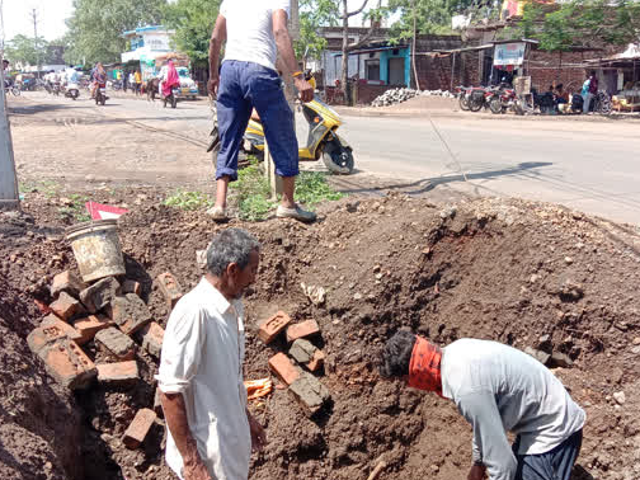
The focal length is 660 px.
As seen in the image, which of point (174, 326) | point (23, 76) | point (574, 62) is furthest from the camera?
point (23, 76)

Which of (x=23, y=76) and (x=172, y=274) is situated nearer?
(x=172, y=274)

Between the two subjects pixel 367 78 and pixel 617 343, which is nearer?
pixel 617 343

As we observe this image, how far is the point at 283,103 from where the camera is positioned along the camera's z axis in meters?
5.02

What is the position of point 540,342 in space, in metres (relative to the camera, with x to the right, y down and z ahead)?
(1.43, 0.67, 4.18)

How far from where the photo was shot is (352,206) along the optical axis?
5623 millimetres

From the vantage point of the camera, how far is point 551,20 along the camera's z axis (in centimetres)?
2371

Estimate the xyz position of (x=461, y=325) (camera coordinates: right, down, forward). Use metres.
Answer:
(0.97, 0.58, 4.41)

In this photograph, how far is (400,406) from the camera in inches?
169

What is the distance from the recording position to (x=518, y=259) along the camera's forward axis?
4.50m

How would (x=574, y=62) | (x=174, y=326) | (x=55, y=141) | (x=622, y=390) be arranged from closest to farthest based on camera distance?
(x=174, y=326)
(x=622, y=390)
(x=55, y=141)
(x=574, y=62)

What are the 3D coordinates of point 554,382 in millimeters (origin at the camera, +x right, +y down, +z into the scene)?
(1104, 673, 3016)

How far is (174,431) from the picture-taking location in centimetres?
256

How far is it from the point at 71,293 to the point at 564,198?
4.95m

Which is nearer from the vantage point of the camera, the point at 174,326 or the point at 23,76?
the point at 174,326

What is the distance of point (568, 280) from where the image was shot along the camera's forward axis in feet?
13.9

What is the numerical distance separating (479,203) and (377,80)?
110ft

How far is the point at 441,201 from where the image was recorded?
6564 millimetres

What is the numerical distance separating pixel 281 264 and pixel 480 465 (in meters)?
2.29

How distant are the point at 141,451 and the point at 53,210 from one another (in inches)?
115

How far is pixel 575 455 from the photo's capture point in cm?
300

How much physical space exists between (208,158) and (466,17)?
124 feet

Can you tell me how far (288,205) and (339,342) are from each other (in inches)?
52.8
